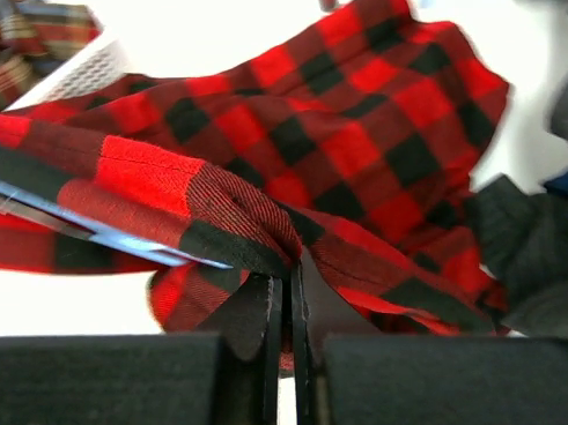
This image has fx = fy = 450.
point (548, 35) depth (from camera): 17.6 in.
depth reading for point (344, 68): 18.1 in.
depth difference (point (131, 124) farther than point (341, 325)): 13.0 in.
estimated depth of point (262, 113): 16.8 in.
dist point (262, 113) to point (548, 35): 12.0 in.
